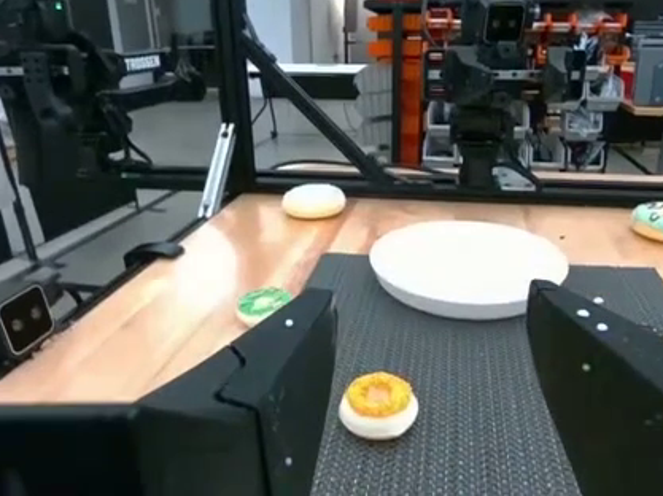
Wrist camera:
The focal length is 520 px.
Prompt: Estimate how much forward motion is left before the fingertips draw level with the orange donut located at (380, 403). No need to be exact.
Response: 17 cm

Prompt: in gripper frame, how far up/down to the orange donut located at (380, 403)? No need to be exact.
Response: Down by 17 cm

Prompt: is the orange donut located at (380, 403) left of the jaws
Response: Yes

